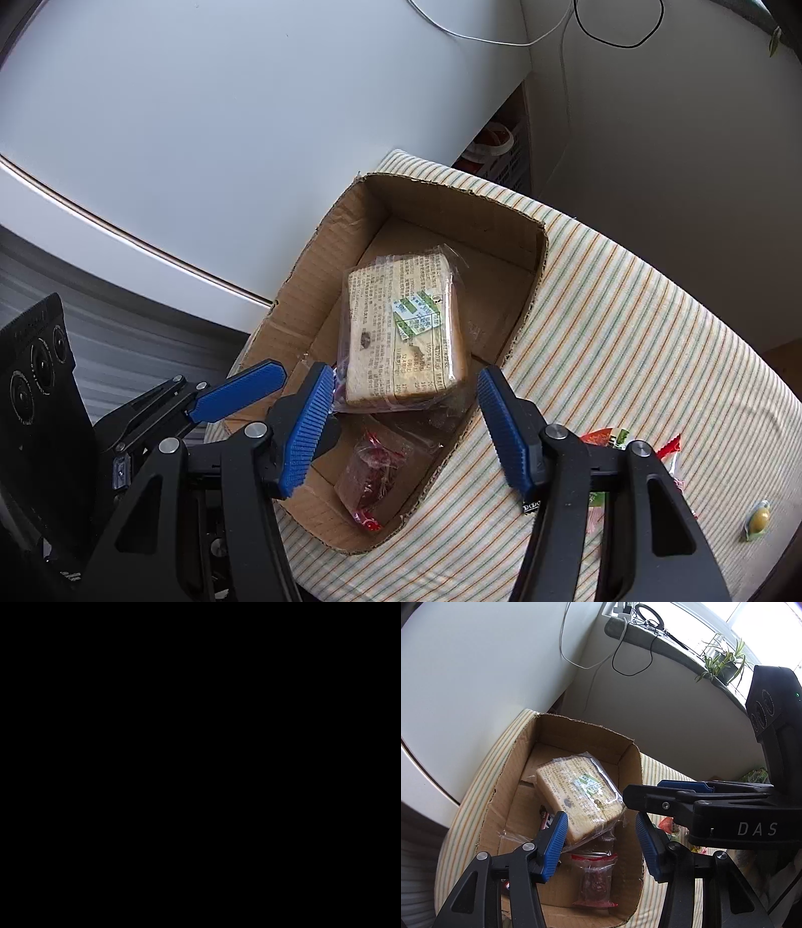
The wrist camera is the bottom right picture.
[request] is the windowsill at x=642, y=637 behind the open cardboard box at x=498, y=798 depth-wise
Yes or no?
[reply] Yes
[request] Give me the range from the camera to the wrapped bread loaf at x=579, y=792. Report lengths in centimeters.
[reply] It's roughly 19.7 cm from the lens.
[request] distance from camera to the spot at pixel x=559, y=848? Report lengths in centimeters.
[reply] 9.2 cm or so.
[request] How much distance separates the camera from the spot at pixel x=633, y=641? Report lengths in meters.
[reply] 0.449 m, roughly.
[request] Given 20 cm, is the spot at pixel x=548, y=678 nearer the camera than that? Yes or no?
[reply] No
